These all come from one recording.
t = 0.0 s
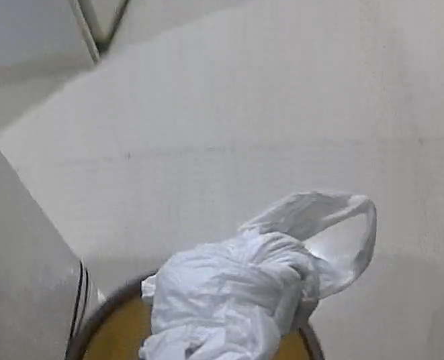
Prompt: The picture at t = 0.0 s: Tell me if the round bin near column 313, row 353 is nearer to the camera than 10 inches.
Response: No.

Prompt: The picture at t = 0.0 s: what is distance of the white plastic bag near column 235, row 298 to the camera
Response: 5.4 inches.

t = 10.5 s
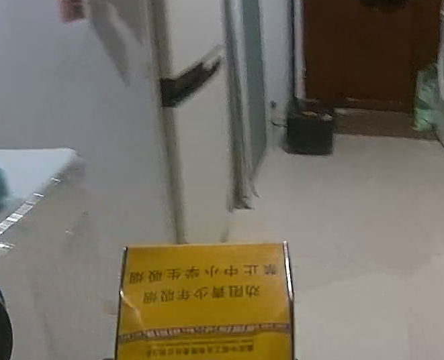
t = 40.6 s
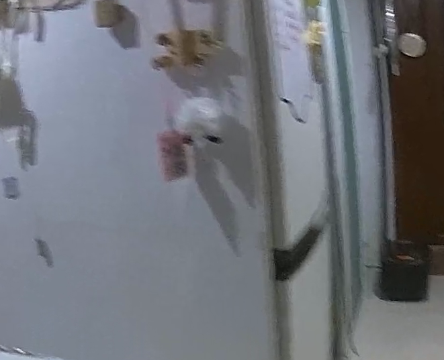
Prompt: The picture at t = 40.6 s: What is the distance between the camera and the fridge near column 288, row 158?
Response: 41.1 inches.

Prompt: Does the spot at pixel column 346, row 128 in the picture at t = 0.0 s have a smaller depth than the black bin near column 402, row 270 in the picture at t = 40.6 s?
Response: Yes.

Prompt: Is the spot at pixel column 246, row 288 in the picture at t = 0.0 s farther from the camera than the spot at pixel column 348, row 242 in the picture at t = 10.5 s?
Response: No.

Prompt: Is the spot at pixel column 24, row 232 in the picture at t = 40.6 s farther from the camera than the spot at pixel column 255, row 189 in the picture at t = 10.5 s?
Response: No.

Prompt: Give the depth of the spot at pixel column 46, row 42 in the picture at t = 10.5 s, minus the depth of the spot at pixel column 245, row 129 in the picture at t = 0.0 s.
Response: 7.9 inches.

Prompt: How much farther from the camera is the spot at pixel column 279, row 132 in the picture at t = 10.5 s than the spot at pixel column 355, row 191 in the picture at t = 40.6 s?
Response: 30.2 inches.

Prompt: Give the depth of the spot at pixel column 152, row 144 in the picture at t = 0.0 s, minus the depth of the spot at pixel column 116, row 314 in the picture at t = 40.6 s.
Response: -8.4 inches.

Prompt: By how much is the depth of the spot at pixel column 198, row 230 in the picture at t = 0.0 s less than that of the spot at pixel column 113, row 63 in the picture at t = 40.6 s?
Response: 8.6 inches.

